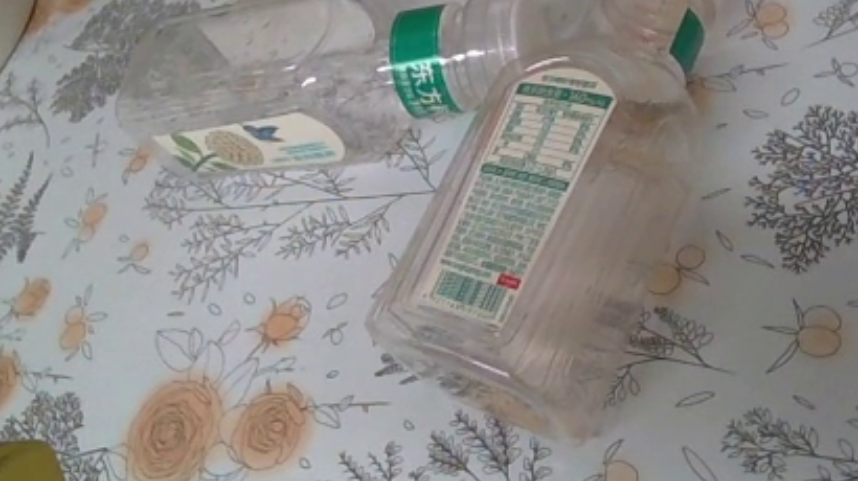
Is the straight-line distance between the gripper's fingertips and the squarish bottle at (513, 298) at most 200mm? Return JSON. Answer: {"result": true}
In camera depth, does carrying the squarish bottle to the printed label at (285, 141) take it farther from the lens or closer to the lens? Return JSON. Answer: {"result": "farther"}
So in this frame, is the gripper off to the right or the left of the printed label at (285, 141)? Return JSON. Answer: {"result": "right"}
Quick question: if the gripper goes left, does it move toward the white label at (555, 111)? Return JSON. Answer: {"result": false}
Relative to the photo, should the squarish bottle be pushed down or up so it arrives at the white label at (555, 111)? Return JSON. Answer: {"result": "up"}
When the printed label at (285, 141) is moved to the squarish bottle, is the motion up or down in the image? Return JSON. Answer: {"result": "down"}
